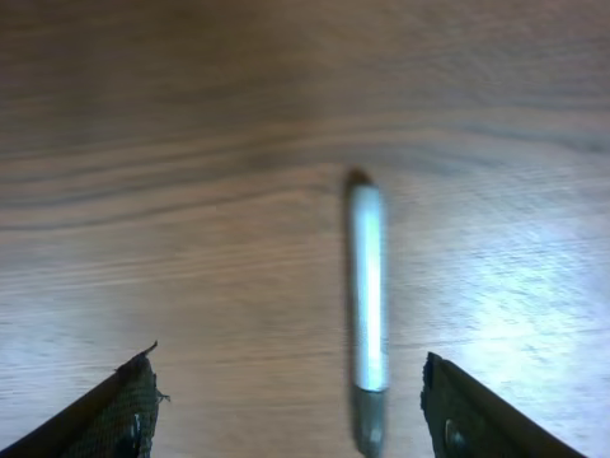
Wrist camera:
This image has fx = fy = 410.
Distance from camera: which is greater, the spot at pixel (446, 158) or the spot at pixel (85, 325)?
the spot at pixel (85, 325)
What's the distance between the spot at pixel (453, 99) and the spot at pixel (183, 107)?
0.093 meters
Do you think the spot at pixel (409, 183) or the spot at pixel (262, 400) is closer to the camera?
the spot at pixel (409, 183)
How far apart, point to point, are the spot at pixel (85, 325) and the spot at pixel (262, 400)?
0.088 meters
Looking at this photo, what's the depth of the spot at pixel (146, 101)?
0.144 meters
How far is the spot at pixel (453, 99) from where the picture was taken?
0.141 meters
Say the depth of the spot at pixel (183, 107).
0.145 meters
